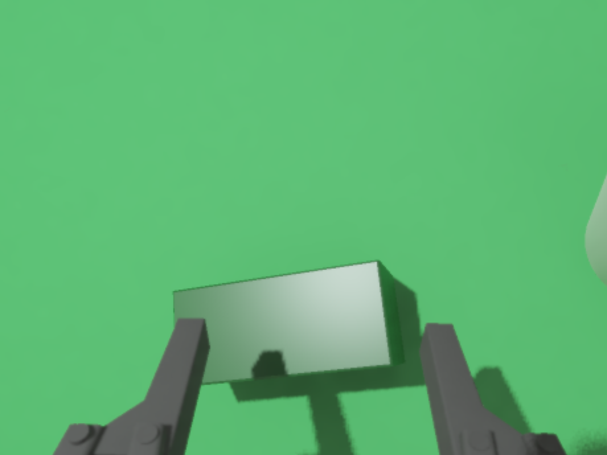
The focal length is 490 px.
Under 0.087 metres from the camera, the block near (298, 323)?
No.
In this picture, how far from the camera is the surface at (599, 139)? No need to be exact. Answer in a sentence.
The depth is 0.20 metres.
What's the camera's distance to the surface at (542, 417)? No need to be exact. Tell me briefly.
0.19 metres, roughly.
Has the surface at (492, 364) got more than 0.3 metres of space between it and the camera?
No.
I'm trying to figure out if the surface at (504, 216) or the surface at (243, 5) is closer to the camera. Which? Answer in a sentence.
It looks like the surface at (504, 216) is nearer.
Tell me the distance between the block near (298, 323) and the surface at (243, 5). No need to be exact. Tell me briefly.
Around 0.18 metres.
what's the real distance the surface at (41, 367) to the surface at (146, 315)
No need to be exact. Tell me briefly.
0.07 metres
